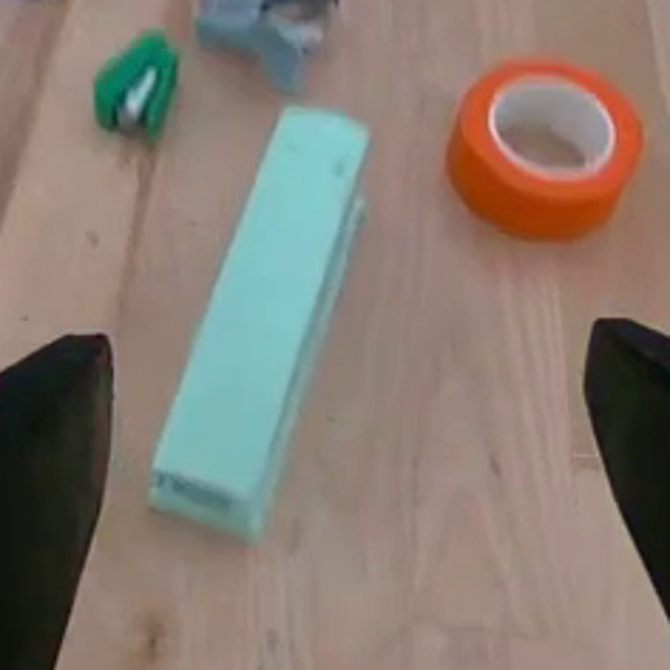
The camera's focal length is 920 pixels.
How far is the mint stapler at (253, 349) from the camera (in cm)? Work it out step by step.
True span ~ 12.2 cm
Edges: (199, 522), (329, 110)
Span in the image = sqrt((329 - 199)**2 + (522 - 110)**2) = 432 px
Distance = focal length * true span / span in the image = 920 * 12.2 / 432 = 26.0 cm
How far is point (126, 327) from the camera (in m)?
0.29
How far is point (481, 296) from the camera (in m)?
0.30
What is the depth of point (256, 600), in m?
0.24
